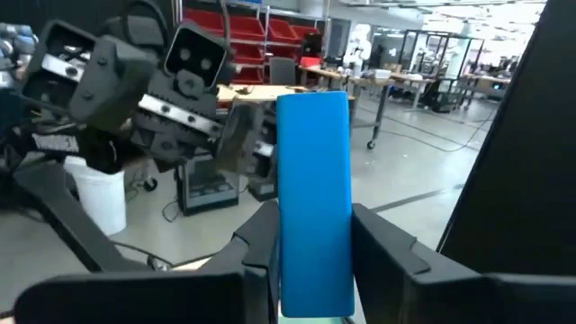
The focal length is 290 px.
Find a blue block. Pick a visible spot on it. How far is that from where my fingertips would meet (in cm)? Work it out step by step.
Where the fingertips would meet: at (317, 213), depth ≈ 10.9 cm
Blue block: at (315, 192), depth ≈ 9.4 cm
Forward = object depth − fingertip depth = 9.4 − 10.9 = -1.5 cm
Right of the fingertips ≈ -0.2 cm
Down from the fingertips ≈ -0.9 cm
Straight-line distance = √(forward² + right² + down²) = √((-1.5)² + (-0.2)² + (-0.9)²) = 1.8 cm
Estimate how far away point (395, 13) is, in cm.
541.3
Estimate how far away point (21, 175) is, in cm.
41.6
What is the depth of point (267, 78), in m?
4.331
